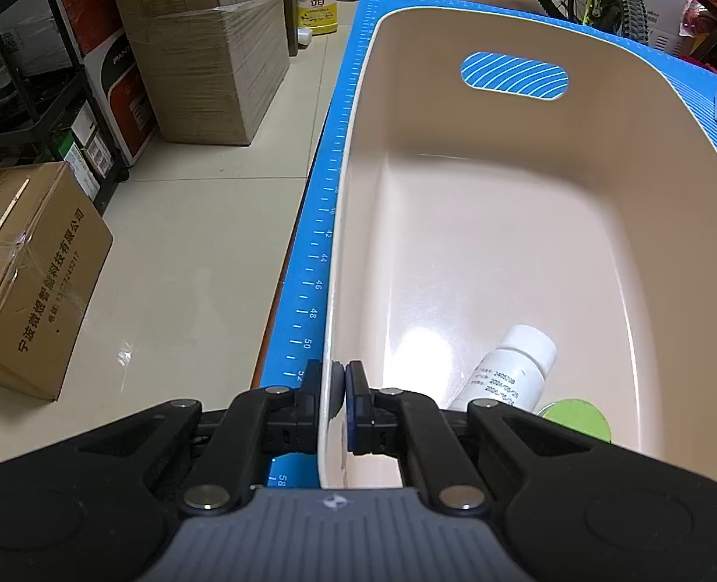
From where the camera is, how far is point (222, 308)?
0.773m

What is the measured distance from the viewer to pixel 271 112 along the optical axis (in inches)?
41.42

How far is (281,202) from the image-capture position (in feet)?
2.949

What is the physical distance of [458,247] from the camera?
27.6 cm

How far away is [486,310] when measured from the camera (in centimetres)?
25.3

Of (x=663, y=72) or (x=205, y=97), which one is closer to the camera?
(x=663, y=72)

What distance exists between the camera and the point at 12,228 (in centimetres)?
56.5

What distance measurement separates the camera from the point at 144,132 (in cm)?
95.7

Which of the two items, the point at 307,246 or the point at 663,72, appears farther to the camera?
the point at 663,72

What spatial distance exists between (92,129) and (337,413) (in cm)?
95.2

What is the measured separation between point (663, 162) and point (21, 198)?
35.20 inches

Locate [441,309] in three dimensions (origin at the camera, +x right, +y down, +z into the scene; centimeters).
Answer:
(4.8, 1.1, 25.2)

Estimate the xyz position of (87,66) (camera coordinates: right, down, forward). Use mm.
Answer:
(-554, -457, 677)

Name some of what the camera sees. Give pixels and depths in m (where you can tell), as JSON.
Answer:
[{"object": "green tin", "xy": [578, 417]}, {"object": "white bottle", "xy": [511, 370], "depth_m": 0.201}, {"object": "black shelf cart", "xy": [16, 91], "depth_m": 0.575}, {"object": "beige bin", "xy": [356, 131]}]

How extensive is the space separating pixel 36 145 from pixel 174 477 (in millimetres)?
880

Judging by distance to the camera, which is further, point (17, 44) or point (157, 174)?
point (157, 174)

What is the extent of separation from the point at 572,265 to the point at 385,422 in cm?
22.4

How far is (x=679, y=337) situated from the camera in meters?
0.207
